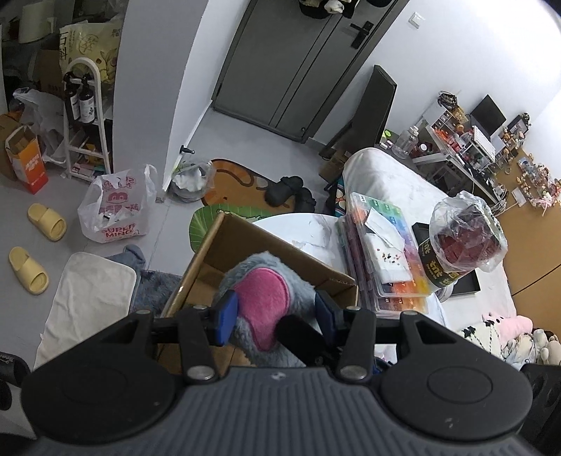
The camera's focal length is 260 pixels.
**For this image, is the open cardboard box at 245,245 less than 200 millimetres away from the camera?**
no

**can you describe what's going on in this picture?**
a black gripper is reaching over an open cardboard box with a fuzzy grey and pink item at its fingers. around it is a cluttered room with plastic bags, yellow slippers, dark shoes and a grey door. there's also a crowded desk with a screen off to the right.

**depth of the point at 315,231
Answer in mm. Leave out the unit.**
425

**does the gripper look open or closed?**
partly open, around the fuzzy item

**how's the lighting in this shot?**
it's fairly bright on the right by the white wall, with darker shadows around the gripper and the lower left.

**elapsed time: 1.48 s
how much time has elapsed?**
1.48 seconds have elapsed.

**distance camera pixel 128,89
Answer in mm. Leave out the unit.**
669

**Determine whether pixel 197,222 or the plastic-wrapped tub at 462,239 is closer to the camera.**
plastic-wrapped tub at 462,239

